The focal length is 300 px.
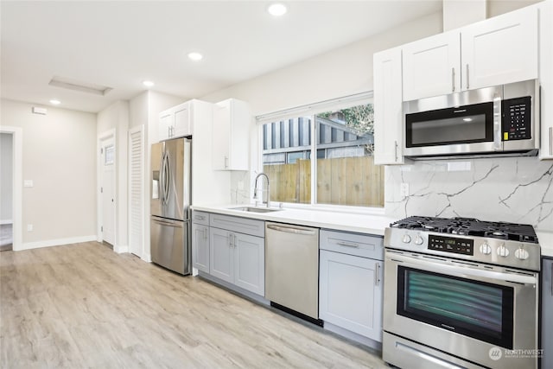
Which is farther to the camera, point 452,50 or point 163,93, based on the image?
point 163,93

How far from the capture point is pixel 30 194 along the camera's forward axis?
5410 millimetres

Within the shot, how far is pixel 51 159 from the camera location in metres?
5.62

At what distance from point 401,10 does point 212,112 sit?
2566 mm

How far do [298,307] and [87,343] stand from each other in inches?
65.9

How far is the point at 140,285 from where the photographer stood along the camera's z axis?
11.6 feet

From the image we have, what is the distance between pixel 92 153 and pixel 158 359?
17.4 ft

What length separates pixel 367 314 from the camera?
214cm

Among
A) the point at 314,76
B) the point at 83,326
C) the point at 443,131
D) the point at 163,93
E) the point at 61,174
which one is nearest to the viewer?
the point at 443,131

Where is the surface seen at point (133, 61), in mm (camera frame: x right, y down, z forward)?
(-1667, -1430, 3486)

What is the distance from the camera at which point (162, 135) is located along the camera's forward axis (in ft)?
14.6

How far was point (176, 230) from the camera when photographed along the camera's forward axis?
3926 millimetres

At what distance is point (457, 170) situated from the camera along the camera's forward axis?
7.55 feet

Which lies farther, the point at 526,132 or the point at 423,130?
the point at 423,130

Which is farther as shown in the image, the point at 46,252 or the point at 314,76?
the point at 46,252

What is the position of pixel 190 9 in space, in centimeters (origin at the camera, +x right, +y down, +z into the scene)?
(-70, -143, 244)

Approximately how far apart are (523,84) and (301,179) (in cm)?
234

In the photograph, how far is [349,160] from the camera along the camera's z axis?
320 cm

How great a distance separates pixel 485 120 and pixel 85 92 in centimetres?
532

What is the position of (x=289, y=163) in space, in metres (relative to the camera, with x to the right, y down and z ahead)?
(0.16, -0.27, 3.86)

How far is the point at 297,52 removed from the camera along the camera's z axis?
10.5 ft

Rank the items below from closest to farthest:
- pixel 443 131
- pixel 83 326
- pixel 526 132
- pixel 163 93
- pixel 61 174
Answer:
pixel 526 132 < pixel 443 131 < pixel 83 326 < pixel 163 93 < pixel 61 174

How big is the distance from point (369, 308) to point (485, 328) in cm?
69
